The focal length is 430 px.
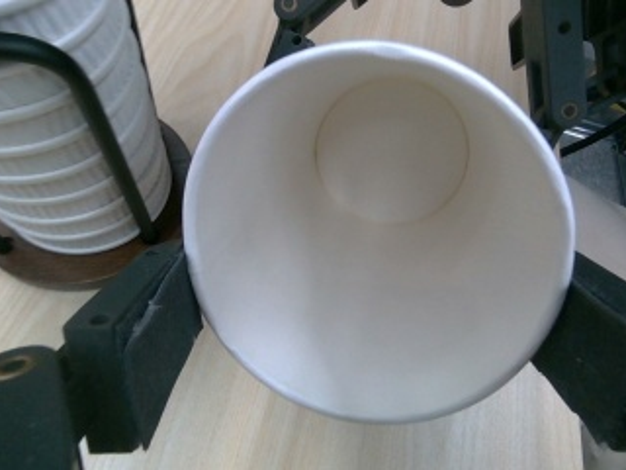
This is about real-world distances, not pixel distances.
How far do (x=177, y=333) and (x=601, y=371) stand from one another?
0.250 feet

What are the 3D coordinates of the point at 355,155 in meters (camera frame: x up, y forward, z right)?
(0.026, 0.141, 0.014)

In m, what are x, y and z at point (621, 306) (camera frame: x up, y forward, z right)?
(-0.012, 0.069, 0.050)

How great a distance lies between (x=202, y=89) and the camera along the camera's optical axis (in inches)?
10.60

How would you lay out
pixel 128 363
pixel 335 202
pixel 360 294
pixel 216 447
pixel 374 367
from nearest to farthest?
pixel 128 363
pixel 374 367
pixel 360 294
pixel 335 202
pixel 216 447

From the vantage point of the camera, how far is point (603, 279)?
77 mm

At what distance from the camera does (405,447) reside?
19.1cm

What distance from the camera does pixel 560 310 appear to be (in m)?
0.080

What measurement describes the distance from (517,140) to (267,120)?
0.159 feet

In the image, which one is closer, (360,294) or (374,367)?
(374,367)

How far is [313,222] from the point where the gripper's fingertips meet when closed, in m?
0.029

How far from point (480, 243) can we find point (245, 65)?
23.1 cm

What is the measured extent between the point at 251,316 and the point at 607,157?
55.38 inches

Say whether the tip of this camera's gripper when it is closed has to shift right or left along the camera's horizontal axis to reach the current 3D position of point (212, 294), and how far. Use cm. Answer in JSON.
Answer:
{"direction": "left", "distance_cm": 3.1}

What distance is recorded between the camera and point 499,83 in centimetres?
31.9

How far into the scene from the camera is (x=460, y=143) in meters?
0.128

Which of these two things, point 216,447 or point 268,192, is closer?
point 268,192

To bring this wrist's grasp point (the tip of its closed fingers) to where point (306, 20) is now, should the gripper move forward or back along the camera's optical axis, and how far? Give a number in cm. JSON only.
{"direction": "forward", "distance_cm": 3.3}

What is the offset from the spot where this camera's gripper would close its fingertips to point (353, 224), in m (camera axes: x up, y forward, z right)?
(0.011, 0.036, 0.004)

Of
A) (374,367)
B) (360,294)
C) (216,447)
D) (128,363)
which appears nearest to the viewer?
(128,363)

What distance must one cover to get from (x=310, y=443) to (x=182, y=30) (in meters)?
0.270

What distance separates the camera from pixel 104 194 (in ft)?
0.550

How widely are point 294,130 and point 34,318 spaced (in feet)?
0.526

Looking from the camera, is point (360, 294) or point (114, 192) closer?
point (360, 294)

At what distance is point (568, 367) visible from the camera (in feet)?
0.257

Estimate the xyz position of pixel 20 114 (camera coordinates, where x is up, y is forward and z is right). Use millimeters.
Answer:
(34, 120, -83)

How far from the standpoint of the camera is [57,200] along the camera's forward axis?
157 mm
